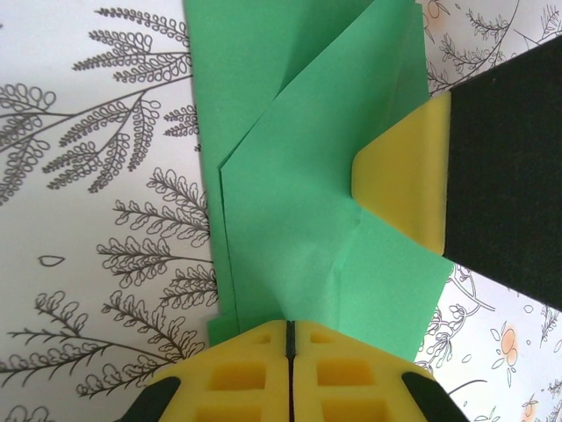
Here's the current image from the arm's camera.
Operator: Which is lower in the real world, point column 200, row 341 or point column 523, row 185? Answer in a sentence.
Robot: It's point column 200, row 341.
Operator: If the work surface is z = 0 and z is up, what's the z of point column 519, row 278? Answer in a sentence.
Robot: It's 0.053 m up.
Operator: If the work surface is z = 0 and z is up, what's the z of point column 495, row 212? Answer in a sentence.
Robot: Its height is 0.049 m.
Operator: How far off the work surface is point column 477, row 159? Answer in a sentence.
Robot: Its height is 0.046 m.
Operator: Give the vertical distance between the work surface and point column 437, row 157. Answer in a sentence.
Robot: It's 0.039 m up.
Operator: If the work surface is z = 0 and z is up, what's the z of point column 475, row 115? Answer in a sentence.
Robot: Its height is 0.046 m.
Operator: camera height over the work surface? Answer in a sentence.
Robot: It's 0.085 m up.
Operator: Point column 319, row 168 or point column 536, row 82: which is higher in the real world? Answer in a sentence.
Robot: Point column 536, row 82 is higher.
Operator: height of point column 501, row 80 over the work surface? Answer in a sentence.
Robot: It's 0.050 m up.
